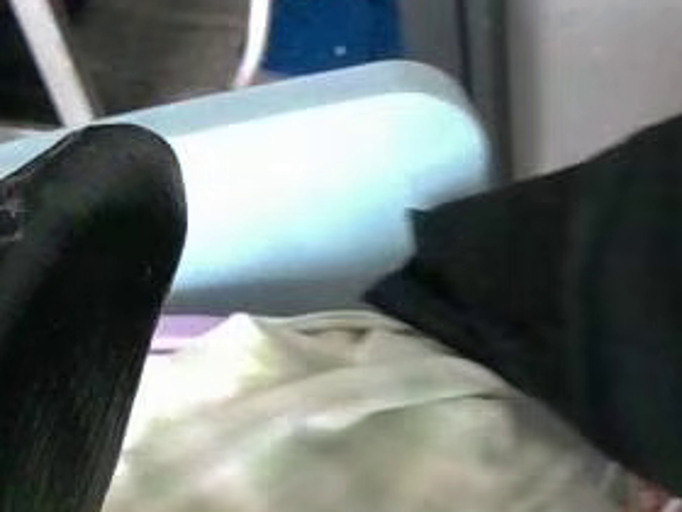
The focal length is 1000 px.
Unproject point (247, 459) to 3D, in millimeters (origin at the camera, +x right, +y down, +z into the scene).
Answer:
(-22, 48, 253)

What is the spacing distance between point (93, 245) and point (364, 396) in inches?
7.77

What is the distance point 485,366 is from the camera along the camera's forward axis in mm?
300

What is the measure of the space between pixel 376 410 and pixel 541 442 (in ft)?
0.17

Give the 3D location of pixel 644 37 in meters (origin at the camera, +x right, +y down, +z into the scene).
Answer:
(0.232, -0.167, 0.734)

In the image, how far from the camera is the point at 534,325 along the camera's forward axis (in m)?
0.30

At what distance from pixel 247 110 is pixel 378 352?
10.3cm

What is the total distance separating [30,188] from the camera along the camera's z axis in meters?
0.08

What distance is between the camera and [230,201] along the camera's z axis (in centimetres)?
35.3

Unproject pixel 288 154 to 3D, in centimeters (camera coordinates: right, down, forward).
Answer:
(-1.8, -3.6, 34.6)

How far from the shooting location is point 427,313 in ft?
1.01

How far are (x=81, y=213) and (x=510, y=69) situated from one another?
0.74 meters

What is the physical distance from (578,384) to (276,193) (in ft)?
0.42

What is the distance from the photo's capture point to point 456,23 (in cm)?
71.7

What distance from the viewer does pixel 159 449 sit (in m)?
0.26

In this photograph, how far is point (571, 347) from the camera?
288mm

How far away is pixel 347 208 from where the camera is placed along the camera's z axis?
1.175 feet
